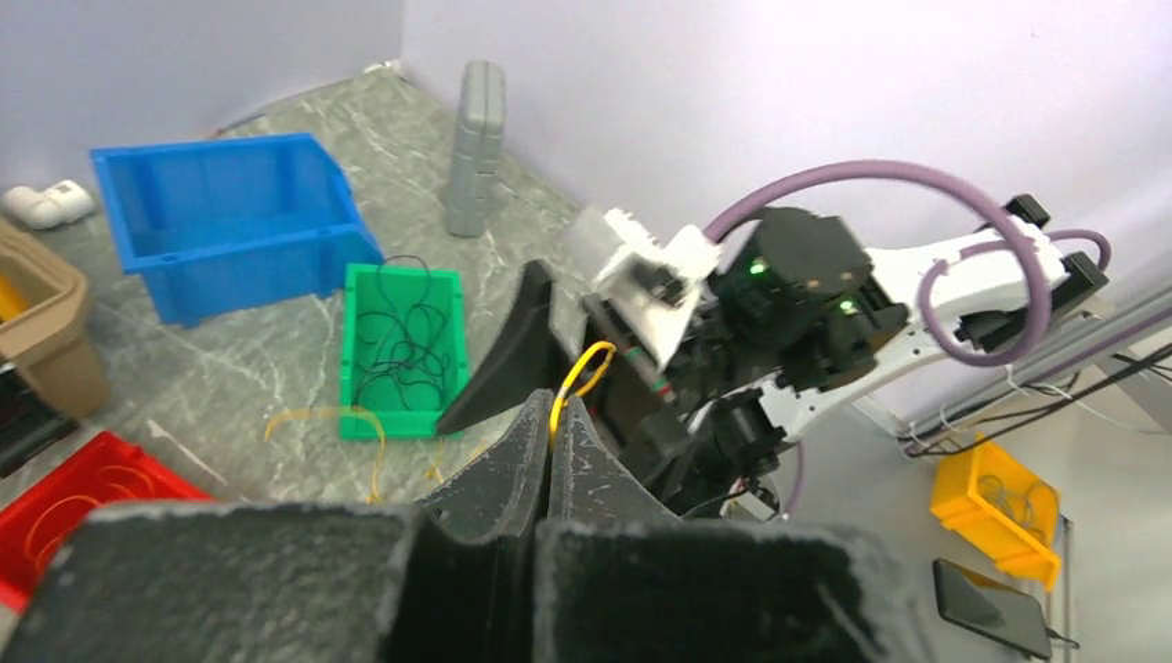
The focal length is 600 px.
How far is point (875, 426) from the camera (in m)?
0.879
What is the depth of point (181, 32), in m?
0.663
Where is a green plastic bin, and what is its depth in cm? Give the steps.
Position in the image: (404, 366)
Edge pixels: (399, 436), (411, 268)
Span in pixels = sqrt((411 - 399)^2 + (436 - 268)^2) = 168 px
Real span ≈ 18.4 cm
Depth = focal length * real span / span in pixels = 600 * 18.4 / 168 = 65.7 cm
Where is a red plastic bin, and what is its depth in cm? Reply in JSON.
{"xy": [108, 473], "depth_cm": 47.7}
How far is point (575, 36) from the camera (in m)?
0.801
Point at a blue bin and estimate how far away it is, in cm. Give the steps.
Position in the image: (221, 227)
Edge pixels: (116, 244), (350, 191)
Span in pixels = sqrt((350 - 116)^2 + (244 - 191)^2) = 240 px
Real span ≈ 25.1 cm
Depth = focal length * real span / span in pixels = 600 * 25.1 / 240 = 62.8 cm
